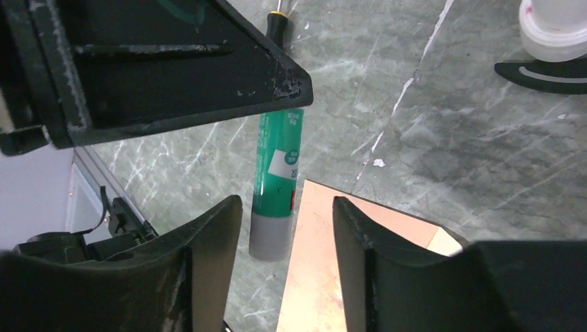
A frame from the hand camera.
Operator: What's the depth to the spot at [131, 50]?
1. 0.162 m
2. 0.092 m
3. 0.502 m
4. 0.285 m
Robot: 2. 0.092 m
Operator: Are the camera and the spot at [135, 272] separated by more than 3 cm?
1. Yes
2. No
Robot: 1. Yes
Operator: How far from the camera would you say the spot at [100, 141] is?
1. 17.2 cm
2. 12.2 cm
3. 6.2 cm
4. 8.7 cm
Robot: 4. 8.7 cm
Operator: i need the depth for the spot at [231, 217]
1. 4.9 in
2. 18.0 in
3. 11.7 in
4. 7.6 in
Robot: 1. 4.9 in
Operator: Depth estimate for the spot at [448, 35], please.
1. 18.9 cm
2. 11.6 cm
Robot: 1. 18.9 cm
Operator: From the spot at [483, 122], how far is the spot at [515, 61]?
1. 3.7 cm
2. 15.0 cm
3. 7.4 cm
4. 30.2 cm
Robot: 1. 3.7 cm
